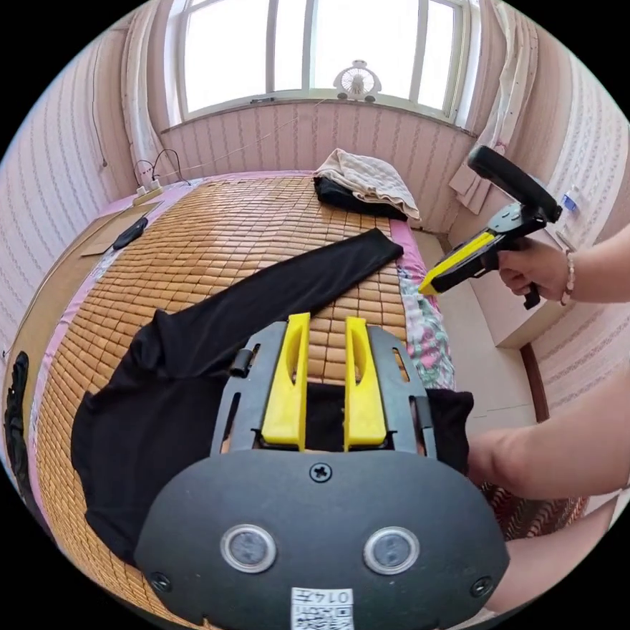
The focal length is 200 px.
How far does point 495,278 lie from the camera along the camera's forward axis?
80.2 cm

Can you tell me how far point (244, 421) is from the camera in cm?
6.4

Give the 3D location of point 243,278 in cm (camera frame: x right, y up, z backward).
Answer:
(-12.4, 6.2, -33.6)

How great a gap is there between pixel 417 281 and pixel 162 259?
564 mm

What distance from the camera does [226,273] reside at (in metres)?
0.358

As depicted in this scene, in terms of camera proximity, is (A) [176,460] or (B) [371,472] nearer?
(B) [371,472]

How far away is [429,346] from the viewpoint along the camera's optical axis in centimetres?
26.6

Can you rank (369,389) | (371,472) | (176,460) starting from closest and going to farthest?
(371,472) → (369,389) → (176,460)

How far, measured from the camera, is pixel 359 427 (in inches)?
2.43

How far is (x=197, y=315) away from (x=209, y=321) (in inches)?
1.16

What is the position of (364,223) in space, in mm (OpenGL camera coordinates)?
(118, 221, -449)

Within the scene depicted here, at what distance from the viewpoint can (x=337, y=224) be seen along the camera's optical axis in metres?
0.445

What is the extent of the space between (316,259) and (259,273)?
106 mm

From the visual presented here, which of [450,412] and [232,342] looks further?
[232,342]

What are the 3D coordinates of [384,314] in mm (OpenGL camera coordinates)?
(105, 1, -295)

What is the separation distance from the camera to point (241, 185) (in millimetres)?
641

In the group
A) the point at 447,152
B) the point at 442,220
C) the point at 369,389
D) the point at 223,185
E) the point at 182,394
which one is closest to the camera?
the point at 369,389

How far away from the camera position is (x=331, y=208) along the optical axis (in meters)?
0.497

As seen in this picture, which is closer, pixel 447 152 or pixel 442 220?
pixel 447 152

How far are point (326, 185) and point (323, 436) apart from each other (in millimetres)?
531

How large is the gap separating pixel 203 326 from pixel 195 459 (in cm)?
18.5

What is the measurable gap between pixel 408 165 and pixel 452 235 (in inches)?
24.79

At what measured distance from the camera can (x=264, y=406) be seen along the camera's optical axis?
69mm
